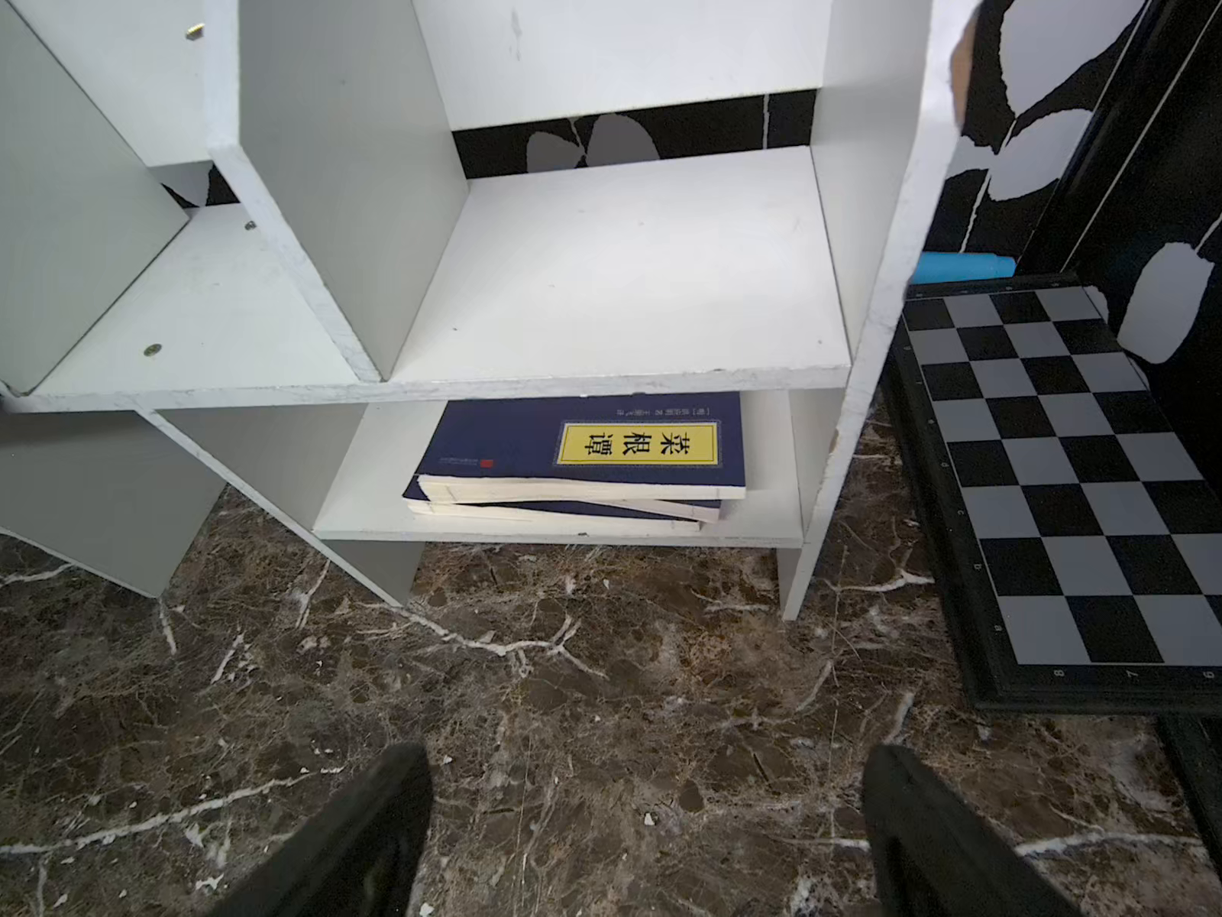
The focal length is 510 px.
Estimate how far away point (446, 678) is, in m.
0.392
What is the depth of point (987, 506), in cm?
36.9
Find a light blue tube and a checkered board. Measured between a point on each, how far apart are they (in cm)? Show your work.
Light blue tube: at (943, 265), depth ≈ 55.0 cm
Checkered board: at (1111, 597), depth ≈ 32.6 cm
Offset in the image plane ≈ 28.2 cm
Depth offset = 55.0 − 32.6 = 22.4 cm
Distance = √(offset in the image plane² + depth offset²) = √(28.2² + 22.4²) = 36.0 cm
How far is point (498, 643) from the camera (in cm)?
40.1
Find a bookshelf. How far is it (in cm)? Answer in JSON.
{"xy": [388, 288], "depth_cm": 21.2}
